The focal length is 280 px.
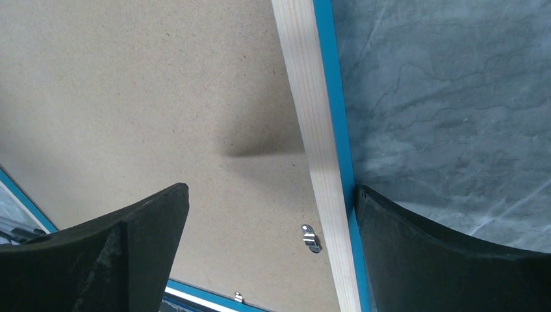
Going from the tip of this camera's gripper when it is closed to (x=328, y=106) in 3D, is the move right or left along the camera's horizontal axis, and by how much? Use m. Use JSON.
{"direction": "right", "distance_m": 0.026}

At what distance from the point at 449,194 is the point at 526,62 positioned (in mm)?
63

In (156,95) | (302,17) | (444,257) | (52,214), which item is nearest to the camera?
(444,257)

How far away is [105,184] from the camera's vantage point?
26.9cm

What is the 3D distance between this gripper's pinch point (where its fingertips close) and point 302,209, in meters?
0.04

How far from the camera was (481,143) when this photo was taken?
4.45 inches

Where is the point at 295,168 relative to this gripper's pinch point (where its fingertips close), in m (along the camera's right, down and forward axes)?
(0.014, -0.011, 0.011)

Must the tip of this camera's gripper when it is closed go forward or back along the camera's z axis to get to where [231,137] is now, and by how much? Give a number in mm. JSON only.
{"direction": "forward", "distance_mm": 20}

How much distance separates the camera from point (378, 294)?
0.364 ft

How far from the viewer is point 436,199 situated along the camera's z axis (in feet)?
0.45

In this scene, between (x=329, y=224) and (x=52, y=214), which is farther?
(x=52, y=214)

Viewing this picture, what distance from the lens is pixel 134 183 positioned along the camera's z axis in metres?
0.24

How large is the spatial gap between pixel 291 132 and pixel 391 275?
81 mm

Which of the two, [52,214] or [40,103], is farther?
[52,214]

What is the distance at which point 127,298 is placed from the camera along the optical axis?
0.298ft

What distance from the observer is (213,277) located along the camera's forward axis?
28.0cm

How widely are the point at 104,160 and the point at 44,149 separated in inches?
3.66

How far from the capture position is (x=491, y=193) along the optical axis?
12.3 centimetres

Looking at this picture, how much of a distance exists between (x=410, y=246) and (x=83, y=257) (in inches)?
3.52

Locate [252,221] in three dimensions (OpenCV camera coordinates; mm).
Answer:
(-21, 48, 205)

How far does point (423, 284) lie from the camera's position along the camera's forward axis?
0.08 m

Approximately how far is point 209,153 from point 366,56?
0.11m

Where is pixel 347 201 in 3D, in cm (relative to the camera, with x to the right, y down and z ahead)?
(3.4, 2.3, 14.2)

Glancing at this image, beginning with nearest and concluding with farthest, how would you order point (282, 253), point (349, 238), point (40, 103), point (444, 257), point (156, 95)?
point (444, 257), point (349, 238), point (156, 95), point (282, 253), point (40, 103)

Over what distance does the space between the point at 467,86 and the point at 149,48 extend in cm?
15.6

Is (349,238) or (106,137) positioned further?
(106,137)

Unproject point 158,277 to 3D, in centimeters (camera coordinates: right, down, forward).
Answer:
(-5.0, 5.0, 11.3)
